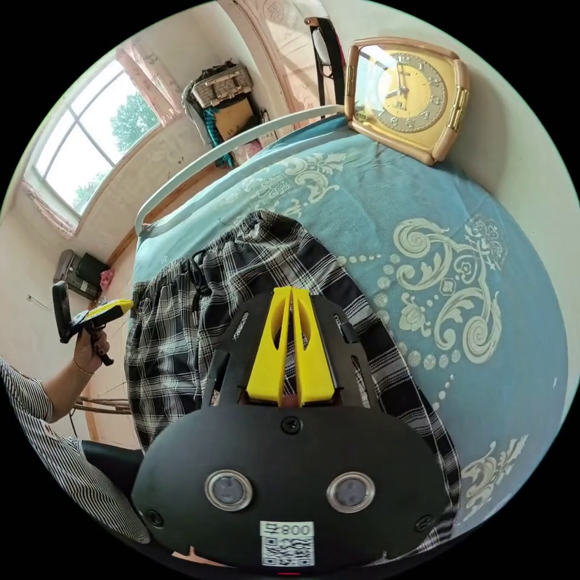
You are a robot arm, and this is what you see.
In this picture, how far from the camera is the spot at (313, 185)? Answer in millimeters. 323 mm
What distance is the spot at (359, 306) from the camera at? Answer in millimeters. 206 mm
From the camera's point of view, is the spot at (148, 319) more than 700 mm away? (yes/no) no
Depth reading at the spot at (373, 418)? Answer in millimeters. 45 mm
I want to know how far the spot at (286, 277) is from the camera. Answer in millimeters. 247 mm
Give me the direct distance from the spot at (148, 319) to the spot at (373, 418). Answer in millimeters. 416 mm
